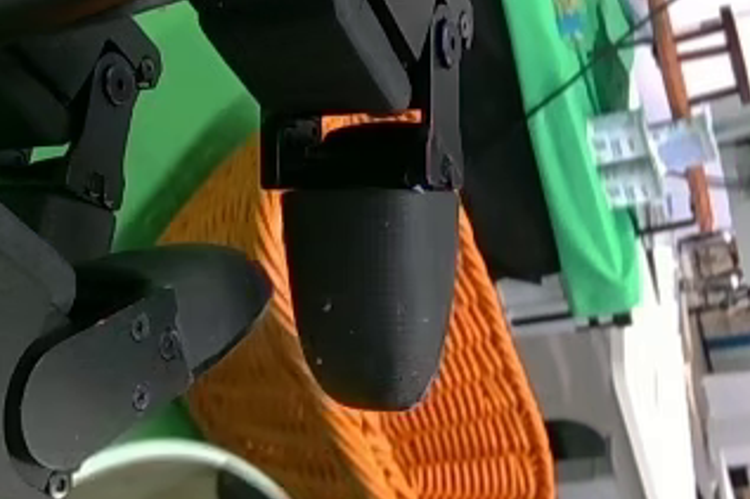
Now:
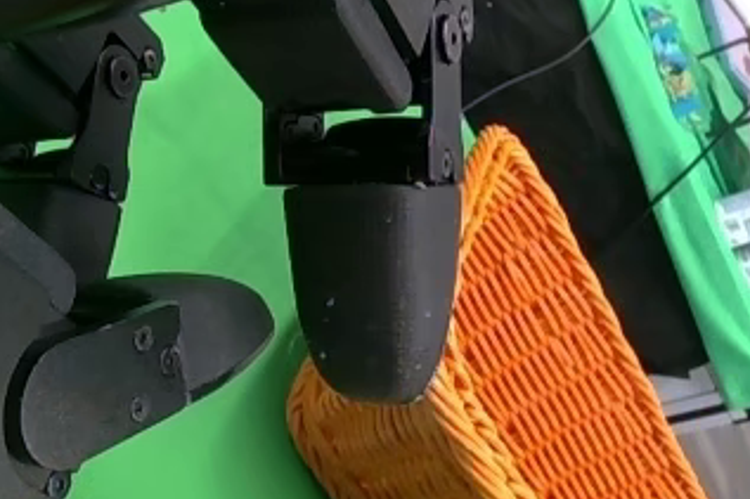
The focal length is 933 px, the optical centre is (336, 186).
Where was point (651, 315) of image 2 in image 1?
[511, 222]
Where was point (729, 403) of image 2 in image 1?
[575, 311]
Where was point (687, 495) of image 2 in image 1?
[516, 397]
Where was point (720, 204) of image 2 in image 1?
[591, 123]
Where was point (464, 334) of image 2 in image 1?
hidden
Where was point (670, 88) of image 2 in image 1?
[559, 4]
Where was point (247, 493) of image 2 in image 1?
hidden
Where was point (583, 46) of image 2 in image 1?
out of view
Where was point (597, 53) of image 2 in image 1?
out of view
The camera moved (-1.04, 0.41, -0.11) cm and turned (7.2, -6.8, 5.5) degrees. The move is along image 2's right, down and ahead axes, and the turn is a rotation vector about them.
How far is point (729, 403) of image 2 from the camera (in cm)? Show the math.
Same point in image 1: (575, 311)
Lens distortion: small
Corrected for the turn = (575, 311) rotated by (-7.2, 6.8, -5.5) degrees = (722, 410)
Disparity in x = 722 - 729 = -7 px, too small to triangulate
Depth by eye ≈ 96.0 cm
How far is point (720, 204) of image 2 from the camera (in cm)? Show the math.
Same point in image 1: (591, 123)
Lens distortion: small
Corrected for the turn = (591, 123) rotated by (-7.2, 6.8, -5.5) degrees = (712, 210)
Disparity in x = 712 - 720 = -8 px, too small to triangulate
Depth by eye ≈ 94.7 cm
